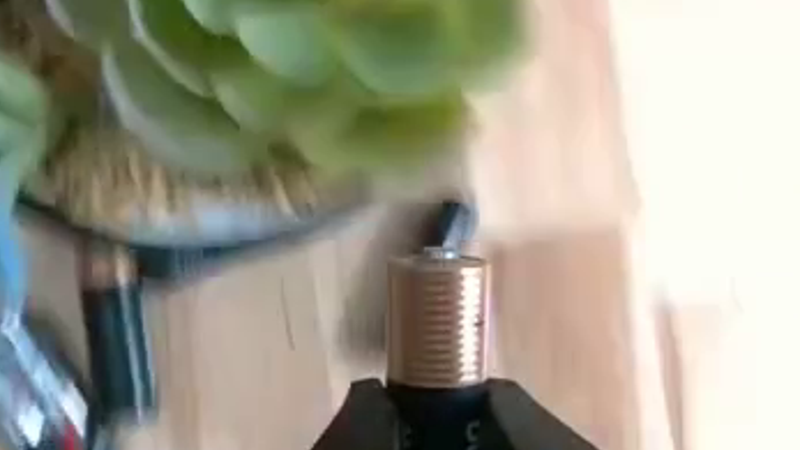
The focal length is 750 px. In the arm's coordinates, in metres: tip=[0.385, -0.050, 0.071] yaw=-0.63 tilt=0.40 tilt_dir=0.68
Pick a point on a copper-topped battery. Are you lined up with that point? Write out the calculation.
Copper-topped battery: at (439, 407)
Going straight down, the gripper lands at: (369, 371)
Gap right in the picture ≈ -0.002 m
Gap up in the picture ≈ 0.003 m
Picture right, in the arm's axes = (cos(yaw), sin(yaw)) = (cos(-0.63), sin(-0.63)) = (0.808, -0.589)
Picture up, in the arm's axes = (-sin(yaw), cos(yaw)) = (0.589, 0.808)
Move = gap right × picture right + gap up × picture up = -0.002 × (0.808, -0.589) + 0.003 × (0.589, 0.808) = (0.000, 0.004) m
Goal = tip + move = (0.385, -0.050) + (0.000, 0.004) = (0.385, -0.046) m
Distance to move = √(0.000² + 0.004²) = 0.004 m
Lined up (within 0.02 m)? 0.004 < 0.02, so yes
